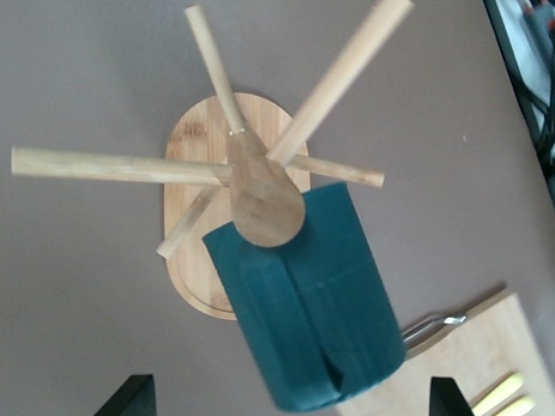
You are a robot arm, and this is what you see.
Input: Estimate, in the real 3D scene, the distance from the spot at pixel (249, 236) to the spot at pixel (210, 182). I need it in millimetres. Answer in JSON.
Output: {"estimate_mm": 50}
Input: Okay, how far behind the spot at pixel (210, 182) does the spot at pixel (324, 148) sit (millimetres)? Answer in JSON.
Output: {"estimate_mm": 249}
Input: how much further is the spot at pixel (380, 374) than the spot at pixel (302, 204) from the cam
I need it in millimetres. Answer in JSON.
Output: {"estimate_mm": 51}
Input: The spot at pixel (144, 219) vs the spot at pixel (249, 236), which is nearer the lens? Answer in JSON.
Output: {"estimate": "spot at pixel (249, 236)"}
